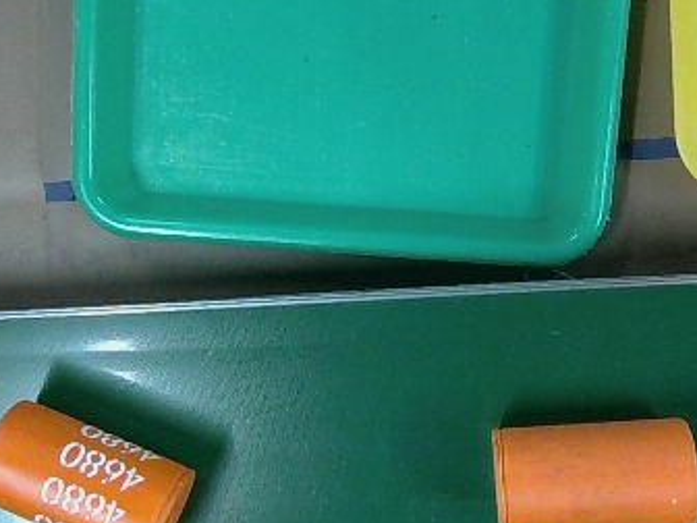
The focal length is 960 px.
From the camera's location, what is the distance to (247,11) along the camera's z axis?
47.3 cm

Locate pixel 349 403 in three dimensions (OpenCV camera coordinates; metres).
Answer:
(0.000, 0.062, 0.418)

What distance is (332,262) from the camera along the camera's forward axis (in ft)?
1.591

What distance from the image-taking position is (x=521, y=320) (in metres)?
0.406

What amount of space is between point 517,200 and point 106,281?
21.2cm

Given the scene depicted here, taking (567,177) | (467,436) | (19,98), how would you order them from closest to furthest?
(467,436) < (567,177) < (19,98)

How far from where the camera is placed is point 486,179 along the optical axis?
0.471m

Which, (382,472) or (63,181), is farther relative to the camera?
(63,181)

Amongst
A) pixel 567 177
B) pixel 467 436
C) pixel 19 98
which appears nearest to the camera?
pixel 467 436

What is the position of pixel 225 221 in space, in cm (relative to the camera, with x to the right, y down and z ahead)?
(-5.9, -1.9, 46.6)

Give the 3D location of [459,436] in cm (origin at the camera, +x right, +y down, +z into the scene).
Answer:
(4.8, 7.7, 41.5)

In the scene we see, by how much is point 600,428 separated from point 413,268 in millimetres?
132

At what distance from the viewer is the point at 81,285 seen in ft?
1.641

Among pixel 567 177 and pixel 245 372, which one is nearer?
pixel 245 372

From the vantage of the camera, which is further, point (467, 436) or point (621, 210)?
point (621, 210)

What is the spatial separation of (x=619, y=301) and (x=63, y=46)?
0.968 feet

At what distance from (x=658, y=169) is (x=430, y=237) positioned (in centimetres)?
11.8

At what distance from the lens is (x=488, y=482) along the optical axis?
415 mm

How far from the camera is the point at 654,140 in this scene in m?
0.462

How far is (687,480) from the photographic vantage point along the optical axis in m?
0.373

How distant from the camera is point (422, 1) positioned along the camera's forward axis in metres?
0.464

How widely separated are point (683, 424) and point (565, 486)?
59 mm

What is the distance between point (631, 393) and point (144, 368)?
0.698 feet
